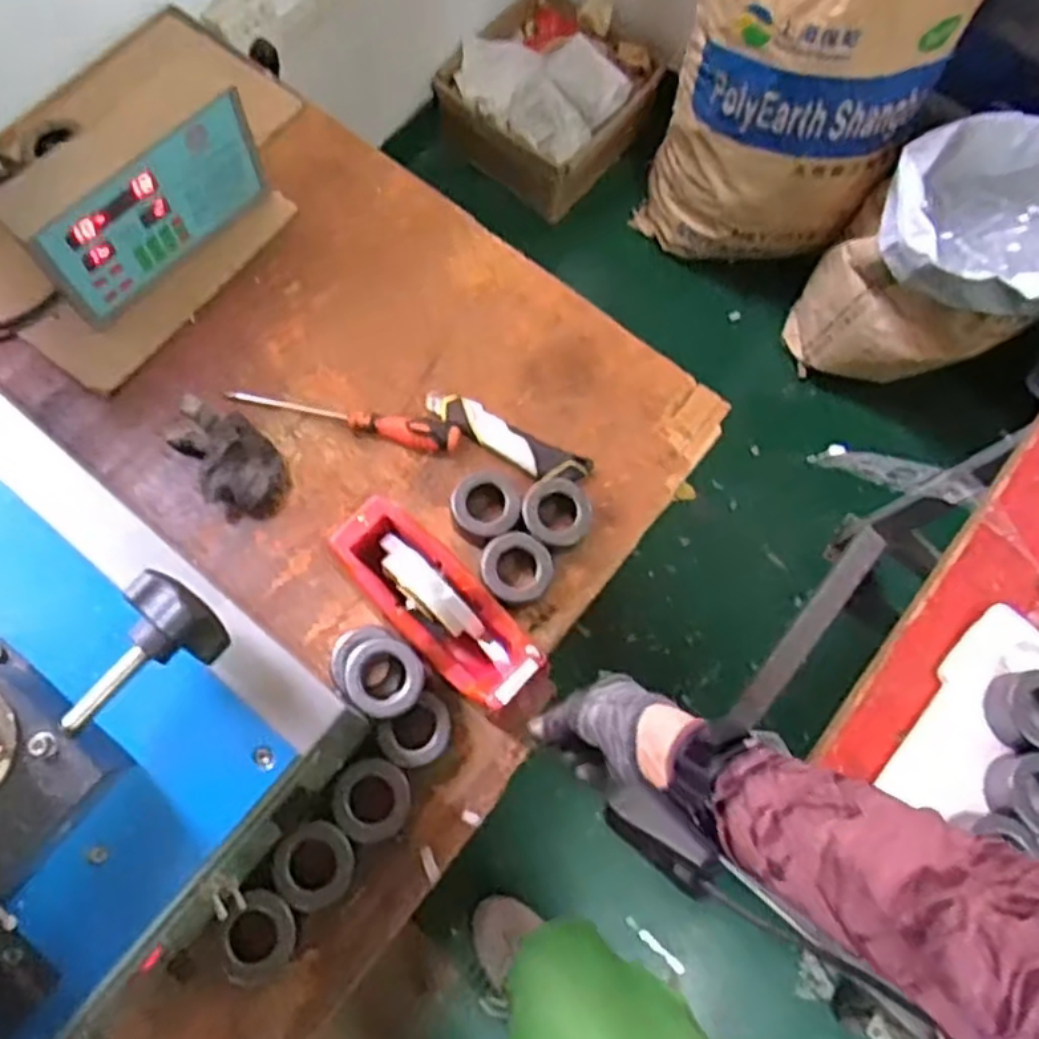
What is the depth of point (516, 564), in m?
0.71
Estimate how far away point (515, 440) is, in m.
0.78
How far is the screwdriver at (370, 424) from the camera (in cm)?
78.2
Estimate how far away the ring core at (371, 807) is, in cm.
67.0
